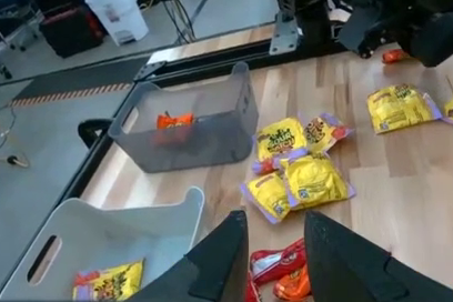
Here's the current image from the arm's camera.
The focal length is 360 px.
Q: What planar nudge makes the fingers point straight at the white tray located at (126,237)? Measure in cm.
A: You'd go 15.8 centimeters left and 18.4 centimeters down.
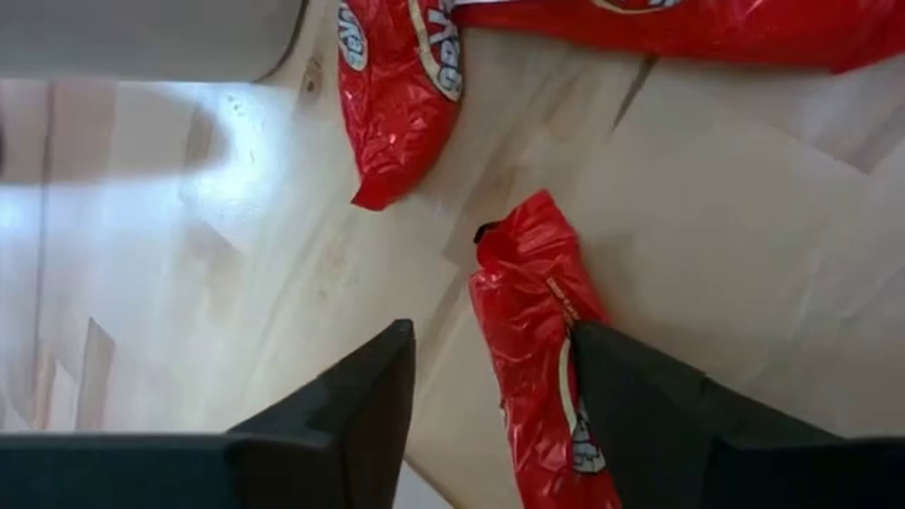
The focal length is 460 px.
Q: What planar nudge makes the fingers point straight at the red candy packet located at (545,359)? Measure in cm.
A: You'd go 0.9 centimeters right and 0.0 centimeters down.
